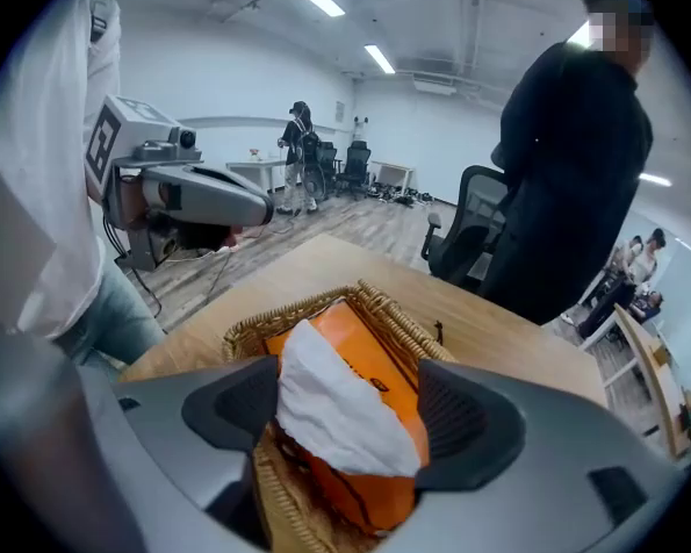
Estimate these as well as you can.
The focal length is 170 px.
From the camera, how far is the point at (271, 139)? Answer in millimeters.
Roughly 2520 millimeters
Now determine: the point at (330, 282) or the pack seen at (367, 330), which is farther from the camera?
The point at (330, 282)
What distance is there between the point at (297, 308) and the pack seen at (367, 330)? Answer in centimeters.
Roughly 6.5 centimeters
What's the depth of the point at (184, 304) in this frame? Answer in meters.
Roughly 1.064 meters
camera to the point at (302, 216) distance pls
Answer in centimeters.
Roughly 246.7 centimeters
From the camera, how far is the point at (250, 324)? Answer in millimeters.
Roughly 130 millimeters
